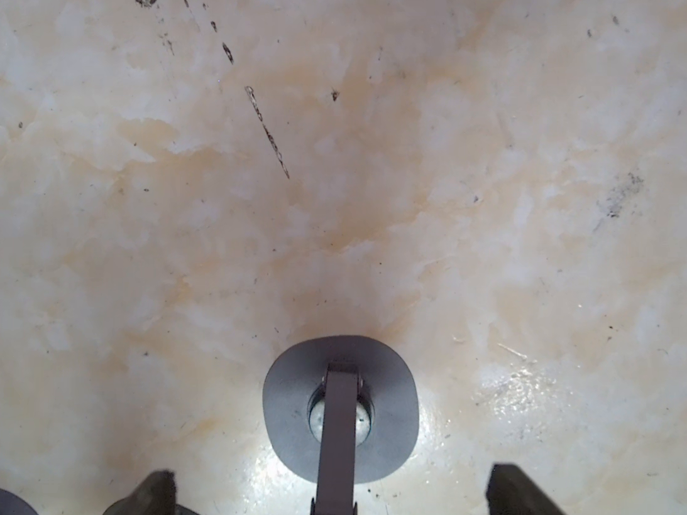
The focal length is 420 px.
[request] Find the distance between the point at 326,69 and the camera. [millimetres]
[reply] ~190 mm
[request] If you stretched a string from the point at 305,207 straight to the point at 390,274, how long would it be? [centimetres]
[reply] ~5.1 cm
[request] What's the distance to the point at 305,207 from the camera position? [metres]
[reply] ~0.204 m
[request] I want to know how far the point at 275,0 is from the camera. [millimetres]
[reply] ~185 mm
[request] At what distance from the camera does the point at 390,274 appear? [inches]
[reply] ~8.3 in
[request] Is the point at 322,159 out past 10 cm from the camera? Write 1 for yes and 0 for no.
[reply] 1
